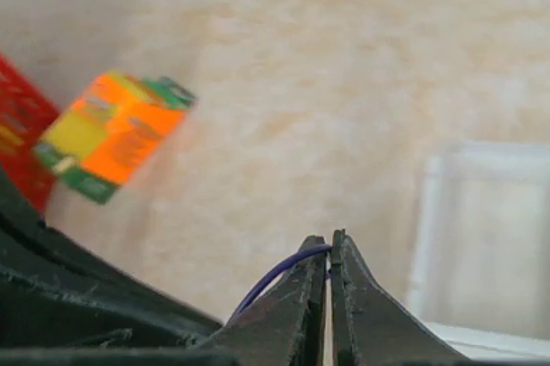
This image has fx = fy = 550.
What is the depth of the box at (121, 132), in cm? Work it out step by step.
Actual size: about 9.4 cm
Edges: (80, 96), (147, 156)
Size in pixels = sqrt((147 - 80)^2 + (156 - 96)^2) = 90 px
Depth = focal length * actual size / size in pixels = 550 * 9.4 / 90 = 57.4 cm
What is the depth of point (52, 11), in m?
0.786
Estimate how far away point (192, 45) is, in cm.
68.0
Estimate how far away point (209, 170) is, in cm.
59.3
